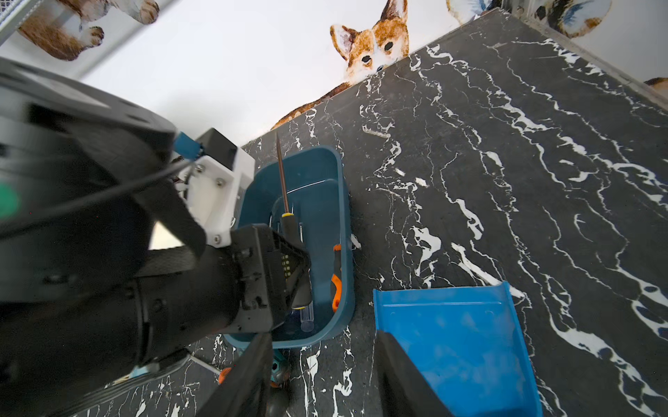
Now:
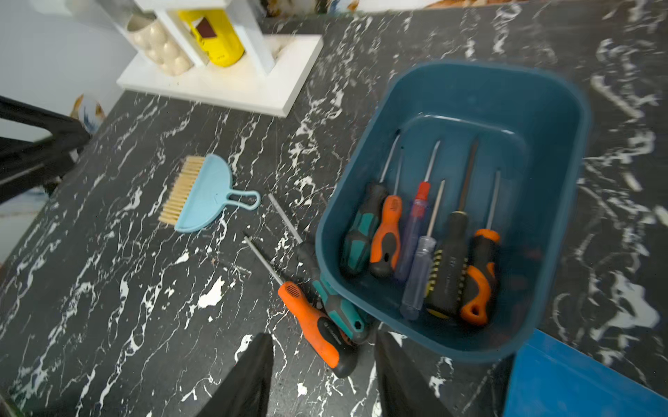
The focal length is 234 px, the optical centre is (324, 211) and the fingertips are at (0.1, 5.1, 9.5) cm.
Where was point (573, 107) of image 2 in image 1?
[333, 156]
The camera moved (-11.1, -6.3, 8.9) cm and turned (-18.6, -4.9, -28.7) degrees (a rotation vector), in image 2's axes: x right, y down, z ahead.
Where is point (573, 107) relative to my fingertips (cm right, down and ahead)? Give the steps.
Match in image 1: (333, 156)
Lens distortion: small
Without the rotation = (333, 156) rotated by (18.6, 4.9, 28.7) degrees = (405, 87)
Parallax in x = 405 - 573 = -168 px
Pixels from centre = 405 - 324 = 81 px
Depth = (focal length * move right - pixels from centre * move ahead) / parallax = (234 * (-11.1) - 81 * 8.9) / (-168) = (-2597.4 - 720.9) / (-168) = -3318.3 / (-168) = 19.8 cm
Right of the camera ≈ 21.2 cm
Down from the camera ≈ -8.2 cm
From the fingertips = (right, down, depth) - fingertips = (21.2, -8.2, 19.8) - (0.1, 5.1, 9.5) = (21.1, -13.3, 10.3) cm
If I closed now, would that point be between the fingertips? no
